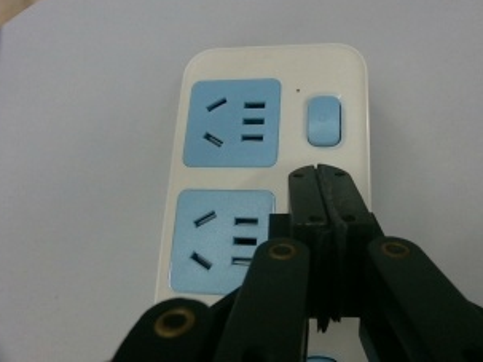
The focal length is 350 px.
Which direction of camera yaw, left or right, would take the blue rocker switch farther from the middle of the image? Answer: left
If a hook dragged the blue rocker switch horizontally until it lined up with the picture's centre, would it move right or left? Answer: left
